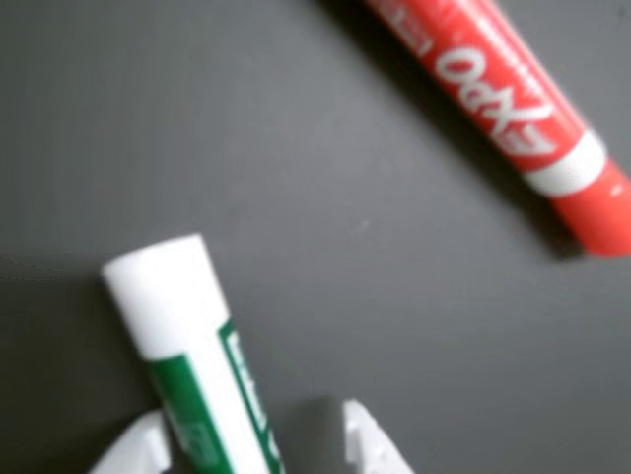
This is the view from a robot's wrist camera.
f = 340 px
I need the depth offset of pixel (613, 69) relative to pixel (257, 66), please.
2.2 cm
Can you tell how far pixel (575, 189) is from the camera?
9.0 cm
How far does the camera sit from pixel (256, 285)?
9.3 cm
